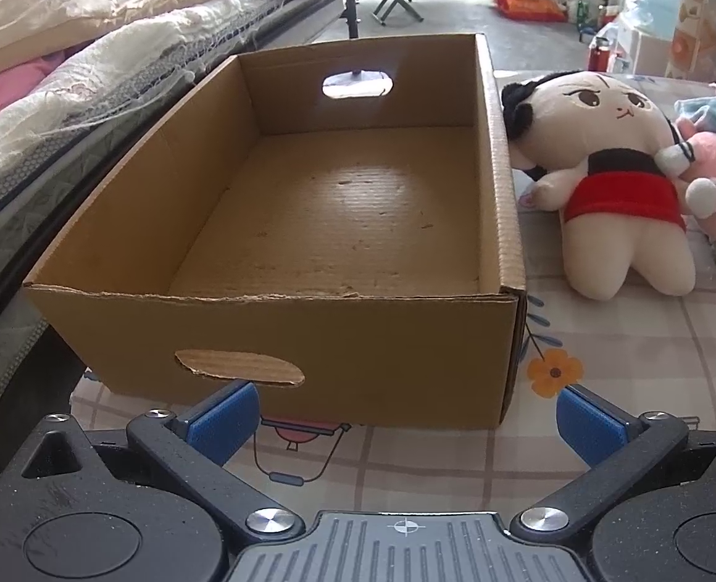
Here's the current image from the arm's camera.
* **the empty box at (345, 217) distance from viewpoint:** 39.8cm
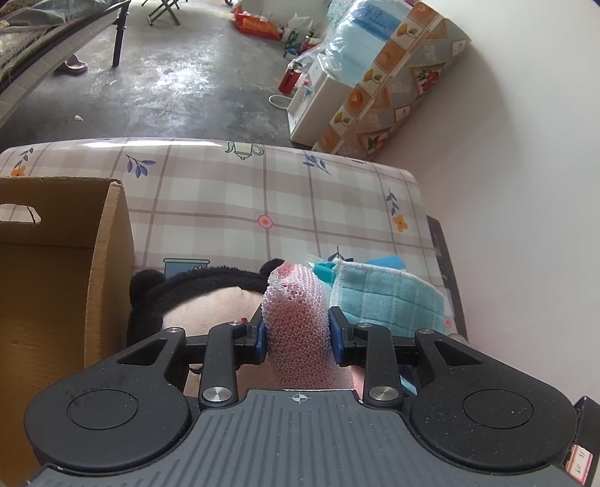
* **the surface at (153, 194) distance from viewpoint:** 30.3cm
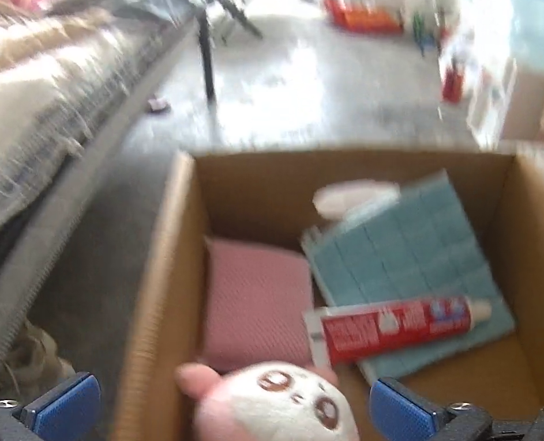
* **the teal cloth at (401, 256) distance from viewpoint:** 33.6cm
